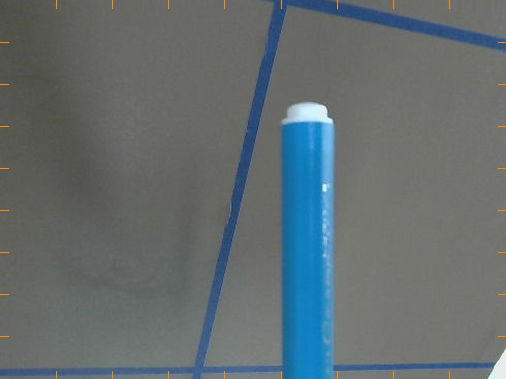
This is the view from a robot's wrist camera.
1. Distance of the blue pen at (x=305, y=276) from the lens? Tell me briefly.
It's about 14 cm away.
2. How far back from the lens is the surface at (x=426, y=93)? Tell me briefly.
41 cm.
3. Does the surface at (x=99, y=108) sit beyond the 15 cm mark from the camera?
Yes.
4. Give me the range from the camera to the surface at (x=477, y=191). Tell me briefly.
That's 47 cm.
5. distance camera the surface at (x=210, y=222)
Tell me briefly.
Looks like 44 cm.
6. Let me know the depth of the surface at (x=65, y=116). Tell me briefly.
I'd say 36 cm.
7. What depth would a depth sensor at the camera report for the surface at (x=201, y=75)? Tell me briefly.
Roughly 37 cm from the viewpoint.
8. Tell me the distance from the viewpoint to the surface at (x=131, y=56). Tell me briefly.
Somewhere near 35 cm.
